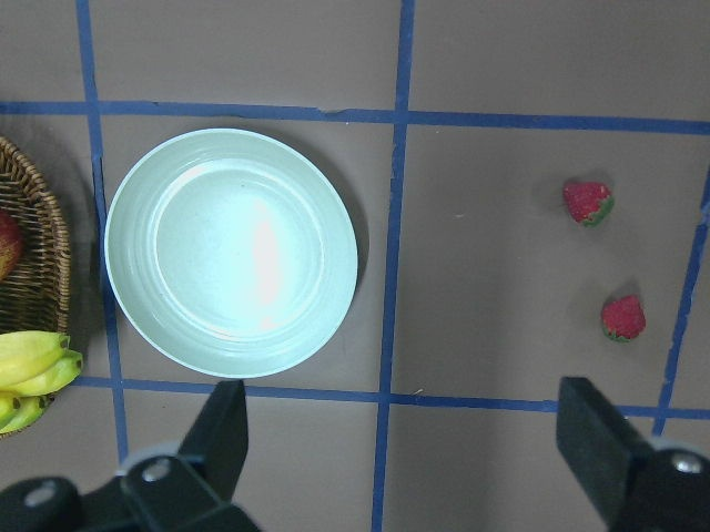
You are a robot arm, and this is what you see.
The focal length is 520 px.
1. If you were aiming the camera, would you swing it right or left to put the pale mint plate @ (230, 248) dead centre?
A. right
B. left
B. left
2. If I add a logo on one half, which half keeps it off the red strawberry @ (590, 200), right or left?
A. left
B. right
A. left
